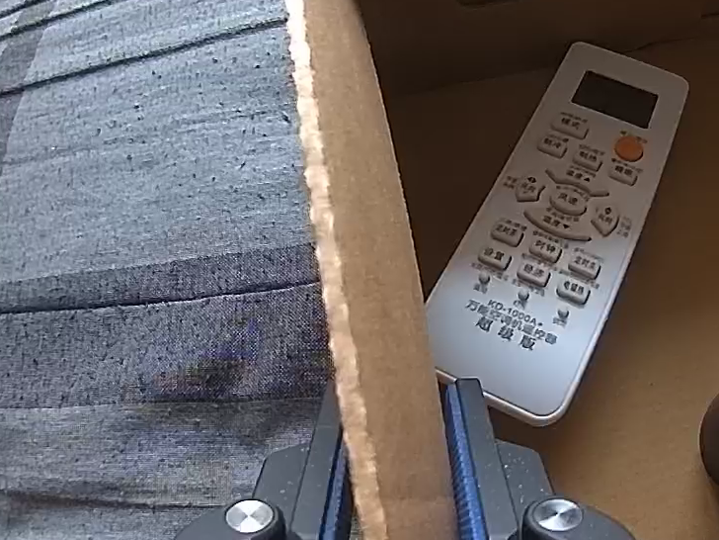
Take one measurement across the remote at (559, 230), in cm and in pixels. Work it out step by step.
Actual span ≈ 4.6 cm
Edges: (486, 199), (628, 260)
Span in the image = sqrt((628 - 486)^2 + (260 - 199)^2) = 155 px
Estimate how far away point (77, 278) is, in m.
0.209
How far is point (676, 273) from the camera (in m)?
0.179
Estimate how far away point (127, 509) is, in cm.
17.0
